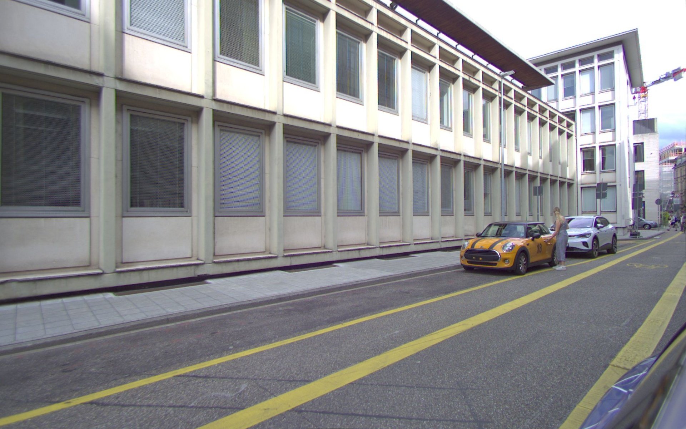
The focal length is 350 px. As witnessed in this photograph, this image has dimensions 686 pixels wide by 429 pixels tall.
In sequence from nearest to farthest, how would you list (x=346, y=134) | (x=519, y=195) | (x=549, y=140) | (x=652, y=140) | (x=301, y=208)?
(x=301, y=208) < (x=346, y=134) < (x=519, y=195) < (x=549, y=140) < (x=652, y=140)

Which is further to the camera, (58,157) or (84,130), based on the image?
(58,157)

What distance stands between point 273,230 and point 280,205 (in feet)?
2.19

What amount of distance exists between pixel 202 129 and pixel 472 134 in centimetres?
1343

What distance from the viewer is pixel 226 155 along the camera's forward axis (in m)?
8.87

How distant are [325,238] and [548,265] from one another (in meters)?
6.99

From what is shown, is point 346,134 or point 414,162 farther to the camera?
point 414,162

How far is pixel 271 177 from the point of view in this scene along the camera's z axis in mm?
9625

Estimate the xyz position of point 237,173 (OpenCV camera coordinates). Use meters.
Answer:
(-2.60, -0.91, 9.11)

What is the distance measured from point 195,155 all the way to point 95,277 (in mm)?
3223

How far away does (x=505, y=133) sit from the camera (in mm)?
20191

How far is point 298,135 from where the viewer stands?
1032 cm

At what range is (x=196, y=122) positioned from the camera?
8386 mm

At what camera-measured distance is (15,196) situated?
9073mm

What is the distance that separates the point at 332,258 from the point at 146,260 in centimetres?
500

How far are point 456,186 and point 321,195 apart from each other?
314 inches

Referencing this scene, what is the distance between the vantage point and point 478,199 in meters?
17.4

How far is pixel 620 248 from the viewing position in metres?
16.8

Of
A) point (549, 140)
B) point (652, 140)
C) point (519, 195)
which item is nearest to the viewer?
point (519, 195)

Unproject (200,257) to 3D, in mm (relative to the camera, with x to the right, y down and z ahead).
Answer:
(-3227, 1055, 8302)

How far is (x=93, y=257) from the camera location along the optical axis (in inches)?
276

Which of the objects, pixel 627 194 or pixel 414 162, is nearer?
pixel 414 162

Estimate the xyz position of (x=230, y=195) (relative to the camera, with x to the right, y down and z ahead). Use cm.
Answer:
(-272, -37, 893)
